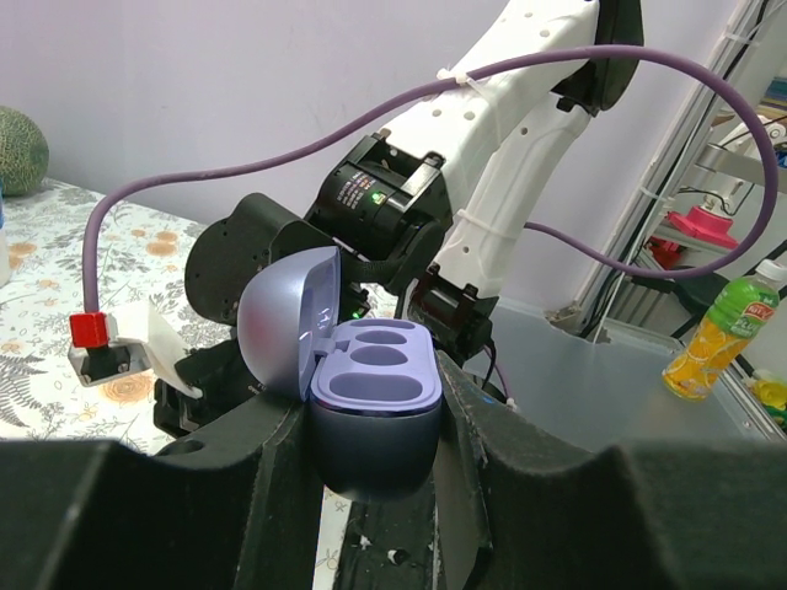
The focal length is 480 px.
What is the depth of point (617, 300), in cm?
108.9
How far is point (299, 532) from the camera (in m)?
0.099
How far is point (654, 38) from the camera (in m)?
0.619
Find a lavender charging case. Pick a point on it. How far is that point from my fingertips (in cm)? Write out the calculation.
Where the fingertips would meet: pixel (379, 357), depth ≈ 14.9 cm
Lavender charging case: pixel (364, 375), depth ≈ 9.9 cm
Ahead = object depth − fingertip depth = 9.9 − 14.9 = -5.0 cm
Right of the fingertips ≈ -0.3 cm
Down from the fingertips ≈ -0.2 cm
Straight-line distance = √(ahead² + right² + down²) = √((-5.0)² + (-0.3)² + (-0.2)²) = 5.0 cm
